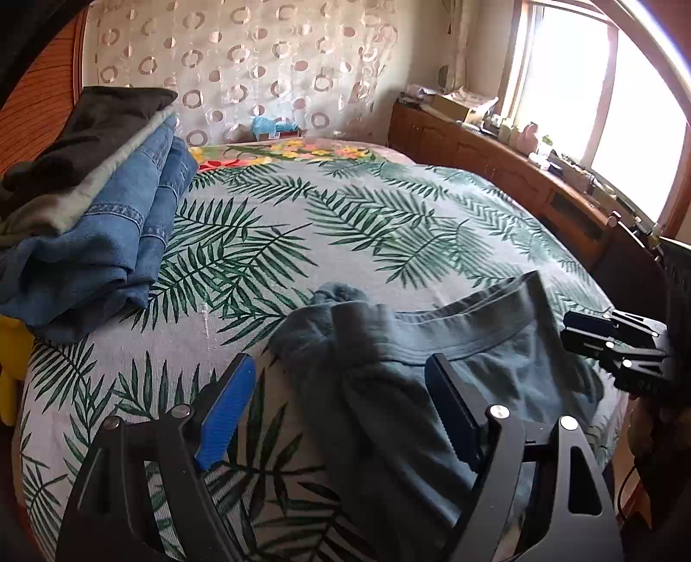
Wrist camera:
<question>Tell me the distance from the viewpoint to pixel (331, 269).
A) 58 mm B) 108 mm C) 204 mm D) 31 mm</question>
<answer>C</answer>
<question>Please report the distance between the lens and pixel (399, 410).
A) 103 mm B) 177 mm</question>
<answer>A</answer>
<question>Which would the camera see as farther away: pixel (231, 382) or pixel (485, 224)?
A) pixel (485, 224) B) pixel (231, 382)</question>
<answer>A</answer>
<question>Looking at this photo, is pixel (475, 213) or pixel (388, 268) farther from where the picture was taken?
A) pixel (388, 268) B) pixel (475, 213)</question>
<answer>B</answer>
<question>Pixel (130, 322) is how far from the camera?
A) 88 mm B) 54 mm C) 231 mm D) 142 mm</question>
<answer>D</answer>
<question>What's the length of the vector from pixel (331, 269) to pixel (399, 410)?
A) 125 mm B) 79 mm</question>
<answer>A</answer>
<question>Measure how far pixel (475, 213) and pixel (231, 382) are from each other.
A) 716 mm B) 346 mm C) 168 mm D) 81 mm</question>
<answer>B</answer>
